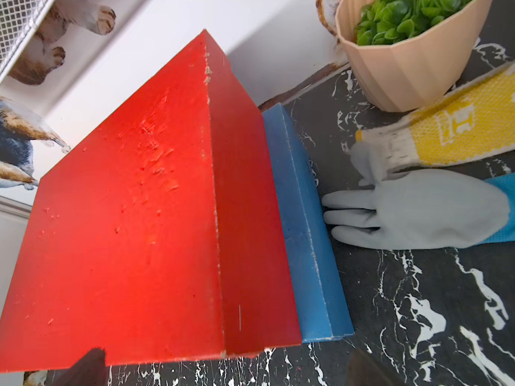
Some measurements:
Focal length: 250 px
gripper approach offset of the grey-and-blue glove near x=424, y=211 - 182 mm.
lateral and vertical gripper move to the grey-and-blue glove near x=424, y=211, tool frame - Right by 207 mm, down by 27 mm.
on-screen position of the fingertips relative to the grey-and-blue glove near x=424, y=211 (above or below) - Below.
